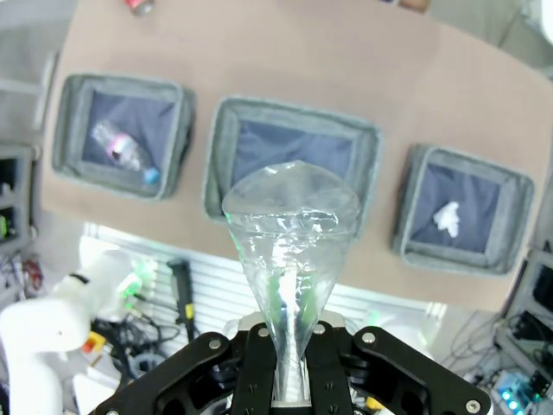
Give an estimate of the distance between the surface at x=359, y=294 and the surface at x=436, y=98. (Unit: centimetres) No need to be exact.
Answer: approximately 52cm
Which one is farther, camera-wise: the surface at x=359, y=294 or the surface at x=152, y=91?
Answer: the surface at x=359, y=294
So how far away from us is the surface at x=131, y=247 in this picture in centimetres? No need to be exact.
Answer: approximately 80cm
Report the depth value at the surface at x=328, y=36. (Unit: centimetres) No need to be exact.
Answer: approximately 54cm
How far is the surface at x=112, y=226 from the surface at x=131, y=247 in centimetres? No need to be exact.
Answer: approximately 17cm
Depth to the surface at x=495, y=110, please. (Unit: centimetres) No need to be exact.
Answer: approximately 55cm
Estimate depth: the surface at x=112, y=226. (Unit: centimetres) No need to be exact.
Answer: approximately 65cm
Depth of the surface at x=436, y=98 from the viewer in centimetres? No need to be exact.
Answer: approximately 55cm
